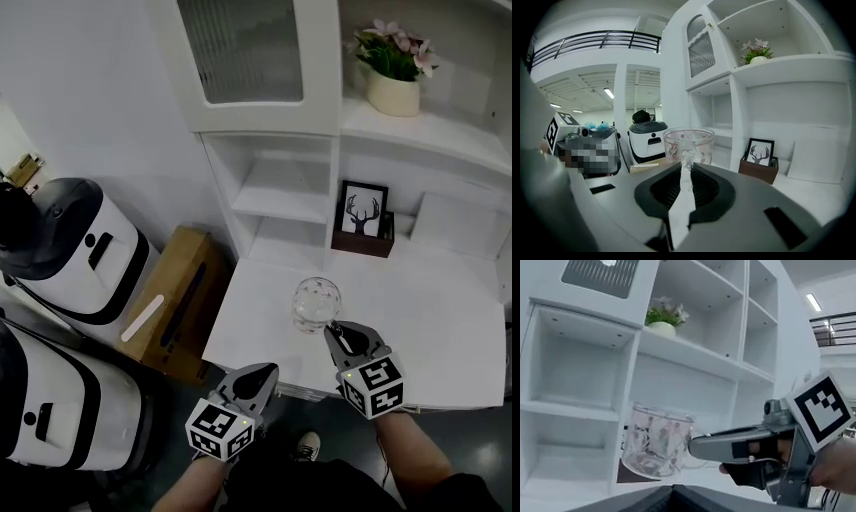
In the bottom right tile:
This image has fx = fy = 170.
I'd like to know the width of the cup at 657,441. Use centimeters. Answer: About 7.7 cm.
